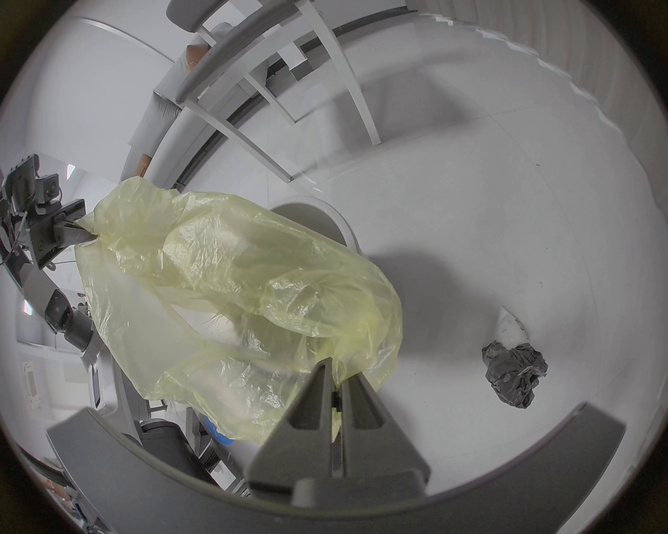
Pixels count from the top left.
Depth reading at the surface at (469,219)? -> Around 32.1 centimeters.
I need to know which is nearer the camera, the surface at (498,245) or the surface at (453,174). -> The surface at (498,245).
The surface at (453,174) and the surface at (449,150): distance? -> Around 8.3 centimeters.
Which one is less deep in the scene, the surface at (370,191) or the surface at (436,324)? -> The surface at (436,324).
